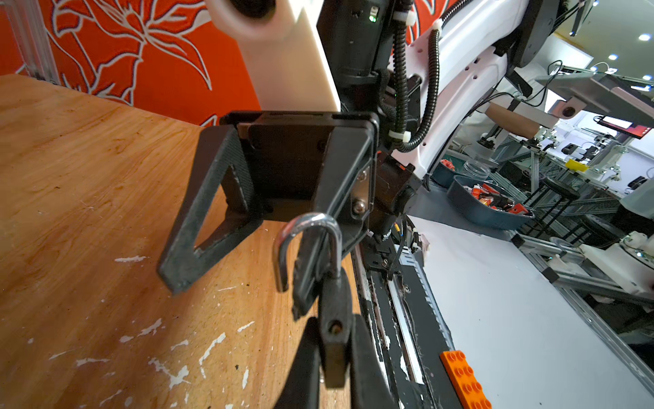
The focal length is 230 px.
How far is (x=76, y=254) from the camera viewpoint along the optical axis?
0.841 feet

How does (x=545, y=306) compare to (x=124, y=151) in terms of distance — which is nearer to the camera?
(x=124, y=151)

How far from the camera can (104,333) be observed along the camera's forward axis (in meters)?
0.215

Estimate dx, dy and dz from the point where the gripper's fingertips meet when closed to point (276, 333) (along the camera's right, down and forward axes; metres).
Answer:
(-0.063, 0.096, 0.169)

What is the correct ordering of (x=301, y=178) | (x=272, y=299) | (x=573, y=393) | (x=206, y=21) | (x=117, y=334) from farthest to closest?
(x=206, y=21) → (x=573, y=393) → (x=272, y=299) → (x=117, y=334) → (x=301, y=178)

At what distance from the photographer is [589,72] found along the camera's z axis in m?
0.525

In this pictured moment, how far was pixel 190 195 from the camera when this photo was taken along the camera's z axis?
4.06 inches

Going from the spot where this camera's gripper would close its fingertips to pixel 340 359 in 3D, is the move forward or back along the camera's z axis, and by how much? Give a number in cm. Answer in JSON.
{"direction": "back", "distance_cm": 2.4}

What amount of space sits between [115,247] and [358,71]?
335 millimetres

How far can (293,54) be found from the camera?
0.114 m

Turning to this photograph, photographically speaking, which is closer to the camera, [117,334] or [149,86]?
[117,334]

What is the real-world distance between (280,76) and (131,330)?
0.266 m

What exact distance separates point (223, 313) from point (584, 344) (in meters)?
0.624

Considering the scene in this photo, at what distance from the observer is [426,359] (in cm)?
30.1

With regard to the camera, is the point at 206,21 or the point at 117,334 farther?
the point at 206,21

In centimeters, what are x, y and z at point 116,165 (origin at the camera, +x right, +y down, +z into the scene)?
(-35.5, -4.7, 37.6)

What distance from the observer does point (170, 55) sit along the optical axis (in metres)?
0.547

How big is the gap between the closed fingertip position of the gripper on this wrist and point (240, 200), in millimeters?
87

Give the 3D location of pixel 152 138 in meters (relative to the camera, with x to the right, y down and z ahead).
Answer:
(-0.363, -0.110, 0.461)

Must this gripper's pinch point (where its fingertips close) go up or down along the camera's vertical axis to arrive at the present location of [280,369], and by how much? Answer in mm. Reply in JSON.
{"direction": "down", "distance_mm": 118}

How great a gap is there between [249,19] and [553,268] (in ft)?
2.567

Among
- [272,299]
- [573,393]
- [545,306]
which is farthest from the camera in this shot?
[545,306]

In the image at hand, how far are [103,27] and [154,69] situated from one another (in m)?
0.110

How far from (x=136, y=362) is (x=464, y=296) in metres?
0.464

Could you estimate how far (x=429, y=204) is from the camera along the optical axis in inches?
25.45

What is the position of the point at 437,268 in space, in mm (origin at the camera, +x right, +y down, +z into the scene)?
(204, 131, 446)

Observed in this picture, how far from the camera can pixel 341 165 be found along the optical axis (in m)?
0.105
